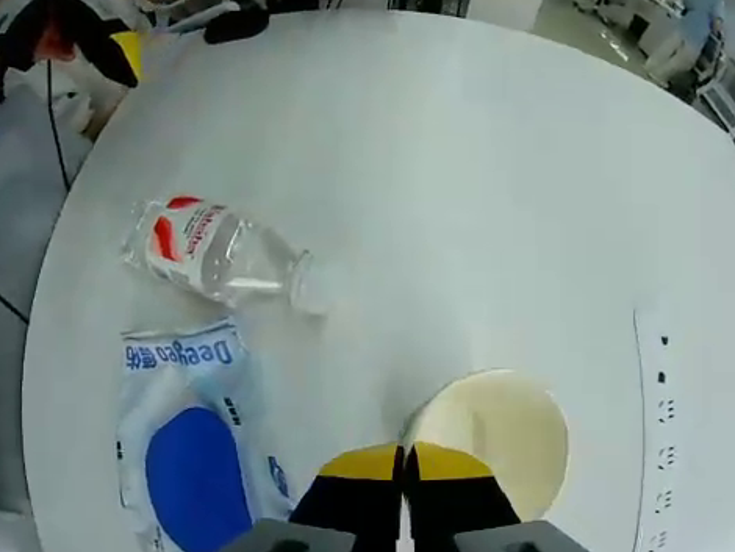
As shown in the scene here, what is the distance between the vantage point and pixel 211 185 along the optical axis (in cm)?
24.4

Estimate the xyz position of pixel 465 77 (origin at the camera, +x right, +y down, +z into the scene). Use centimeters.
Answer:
(10.1, -22.0, 30.4)

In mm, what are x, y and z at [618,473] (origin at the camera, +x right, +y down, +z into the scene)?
(180, 143, 155)

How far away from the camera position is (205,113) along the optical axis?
0.282m

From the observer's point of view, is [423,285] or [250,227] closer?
[250,227]

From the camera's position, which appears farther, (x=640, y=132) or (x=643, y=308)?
(x=640, y=132)

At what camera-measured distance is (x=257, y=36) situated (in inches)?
13.70

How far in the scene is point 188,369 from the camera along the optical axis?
17.8 centimetres

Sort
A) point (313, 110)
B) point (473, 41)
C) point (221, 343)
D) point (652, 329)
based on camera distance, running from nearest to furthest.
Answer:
point (221, 343), point (652, 329), point (313, 110), point (473, 41)

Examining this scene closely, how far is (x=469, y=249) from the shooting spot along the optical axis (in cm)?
22.1

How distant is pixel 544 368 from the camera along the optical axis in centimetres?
18.9

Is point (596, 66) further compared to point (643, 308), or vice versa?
point (596, 66)

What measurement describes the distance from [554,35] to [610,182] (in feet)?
9.131

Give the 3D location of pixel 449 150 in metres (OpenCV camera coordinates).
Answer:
(0.067, -0.106, 0.257)

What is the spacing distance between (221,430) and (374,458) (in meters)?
0.119

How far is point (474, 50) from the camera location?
33.2 cm

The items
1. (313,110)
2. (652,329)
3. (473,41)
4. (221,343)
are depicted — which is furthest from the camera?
(473,41)

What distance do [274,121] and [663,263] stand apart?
1.283 feet

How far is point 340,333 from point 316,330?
0.048ft

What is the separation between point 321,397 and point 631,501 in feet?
0.814

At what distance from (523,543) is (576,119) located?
394mm

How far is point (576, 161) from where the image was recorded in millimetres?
260

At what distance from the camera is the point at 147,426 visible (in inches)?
6.52
